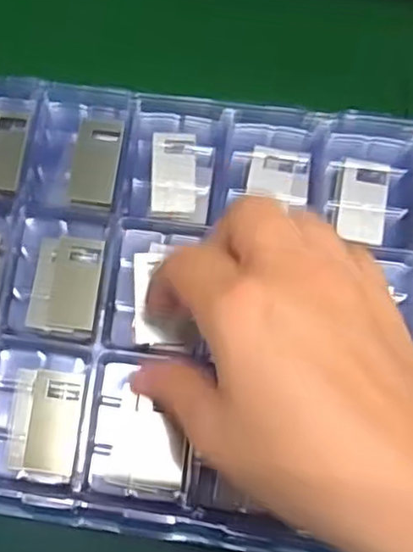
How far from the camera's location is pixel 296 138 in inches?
13.26

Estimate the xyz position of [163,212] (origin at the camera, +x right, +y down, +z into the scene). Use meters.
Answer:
(-0.022, -0.031, 0.317)

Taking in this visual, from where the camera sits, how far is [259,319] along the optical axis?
0.658ft

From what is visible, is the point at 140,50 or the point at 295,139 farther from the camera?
the point at 140,50

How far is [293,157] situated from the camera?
33.3 centimetres

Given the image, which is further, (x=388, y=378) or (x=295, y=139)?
(x=295, y=139)

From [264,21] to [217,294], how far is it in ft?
1.95

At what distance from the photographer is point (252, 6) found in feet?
2.40

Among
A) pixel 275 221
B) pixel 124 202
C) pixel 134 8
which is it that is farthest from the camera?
pixel 134 8

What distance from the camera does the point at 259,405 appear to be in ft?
0.64

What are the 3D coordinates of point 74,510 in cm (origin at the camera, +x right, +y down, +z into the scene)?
(-5.5, 9.7, 26.1)

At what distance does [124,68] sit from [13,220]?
45.7 cm

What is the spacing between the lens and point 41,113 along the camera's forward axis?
321 millimetres

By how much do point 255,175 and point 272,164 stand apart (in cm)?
1.1

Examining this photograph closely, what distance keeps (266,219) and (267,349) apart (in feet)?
0.17

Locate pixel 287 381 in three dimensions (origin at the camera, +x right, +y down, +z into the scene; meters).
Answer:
(0.023, 0.031, 0.195)

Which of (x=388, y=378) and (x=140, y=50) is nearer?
(x=388, y=378)

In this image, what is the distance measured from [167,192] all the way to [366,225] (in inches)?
3.78

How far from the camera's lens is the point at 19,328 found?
285mm

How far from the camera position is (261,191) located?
0.33 metres

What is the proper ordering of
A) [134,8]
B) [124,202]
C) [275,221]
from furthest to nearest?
[134,8], [124,202], [275,221]

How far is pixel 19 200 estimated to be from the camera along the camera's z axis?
0.30 metres

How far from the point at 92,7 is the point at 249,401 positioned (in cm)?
59.8
